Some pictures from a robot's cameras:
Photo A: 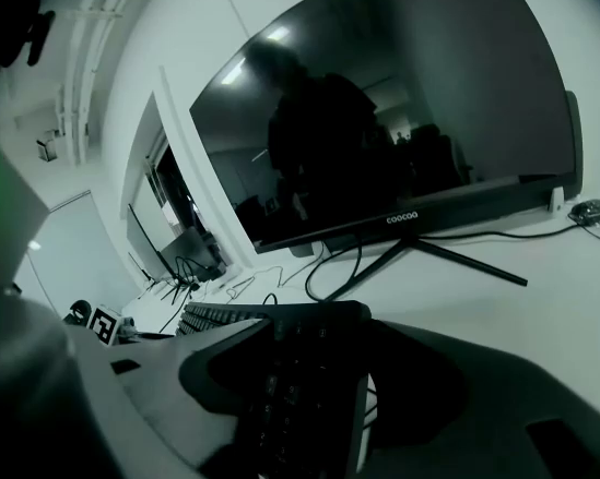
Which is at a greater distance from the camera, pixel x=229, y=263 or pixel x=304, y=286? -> I'd go with pixel x=229, y=263.
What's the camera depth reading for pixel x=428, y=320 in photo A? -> Close to 16.1 cm.
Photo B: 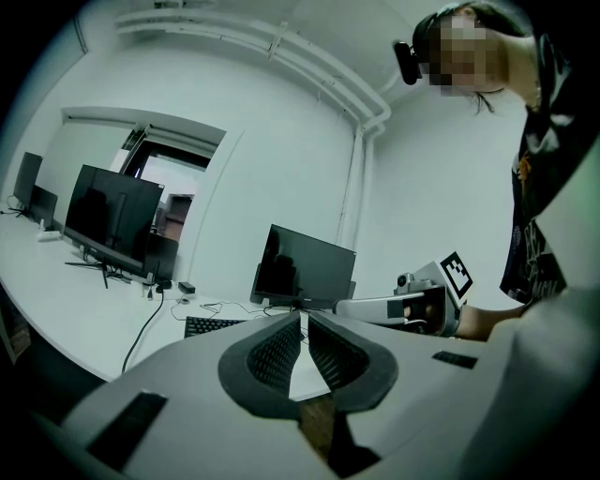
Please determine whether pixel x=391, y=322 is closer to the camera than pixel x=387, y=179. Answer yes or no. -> yes
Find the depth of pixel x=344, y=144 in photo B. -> That's 131.9 cm.
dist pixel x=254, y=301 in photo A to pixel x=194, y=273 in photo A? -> Straight line: 64.4 cm.
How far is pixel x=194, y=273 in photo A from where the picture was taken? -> It's about 84.5 cm away.
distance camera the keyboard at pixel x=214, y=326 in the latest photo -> 39.7 cm, roughly.
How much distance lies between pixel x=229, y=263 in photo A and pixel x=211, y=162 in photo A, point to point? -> Somewhere around 58.3 cm.
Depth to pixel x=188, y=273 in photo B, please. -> About 67.0 cm from the camera.
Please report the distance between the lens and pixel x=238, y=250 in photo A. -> 76.1 cm or so.
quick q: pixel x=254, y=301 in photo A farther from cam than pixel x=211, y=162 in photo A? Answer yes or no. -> yes
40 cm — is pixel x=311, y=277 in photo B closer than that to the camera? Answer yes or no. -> no
